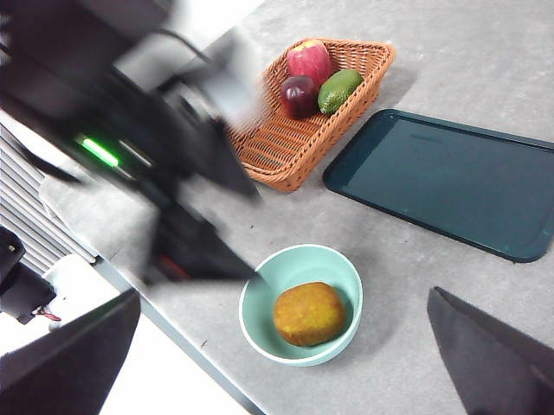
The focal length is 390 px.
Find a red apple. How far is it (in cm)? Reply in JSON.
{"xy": [309, 59], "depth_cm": 59.8}
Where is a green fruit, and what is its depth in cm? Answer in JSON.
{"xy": [339, 90], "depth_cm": 54.8}
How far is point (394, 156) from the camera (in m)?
0.511
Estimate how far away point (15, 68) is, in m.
0.175
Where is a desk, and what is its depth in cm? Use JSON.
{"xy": [407, 324], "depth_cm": 37.5}
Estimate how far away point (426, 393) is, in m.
0.333
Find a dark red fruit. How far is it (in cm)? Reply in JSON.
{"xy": [299, 93], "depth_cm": 56.7}
